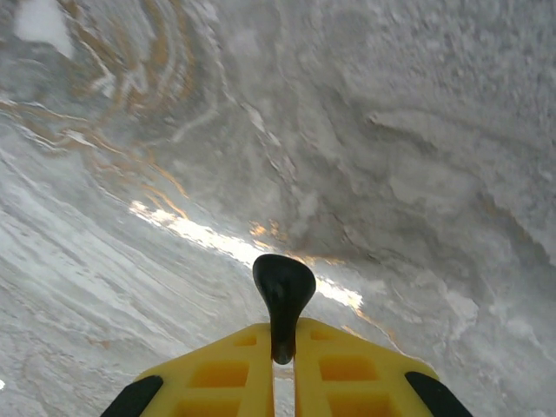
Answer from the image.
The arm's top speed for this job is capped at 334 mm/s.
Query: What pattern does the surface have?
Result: It has a grey marbled pattern with white and brownish veins.
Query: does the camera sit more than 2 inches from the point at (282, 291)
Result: Yes.
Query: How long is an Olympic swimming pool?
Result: 50 metres
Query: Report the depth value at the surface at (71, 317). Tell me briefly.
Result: 5.9 inches from the camera.
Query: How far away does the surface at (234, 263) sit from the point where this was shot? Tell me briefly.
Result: Approximately 4.9 inches.
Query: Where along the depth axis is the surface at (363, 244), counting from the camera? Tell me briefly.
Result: 4.4 inches from the camera.
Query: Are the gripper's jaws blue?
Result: No, they're yellow.
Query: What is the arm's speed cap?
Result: 334 mm/s
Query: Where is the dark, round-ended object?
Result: It is between the gripper's two jaws, over the surface.
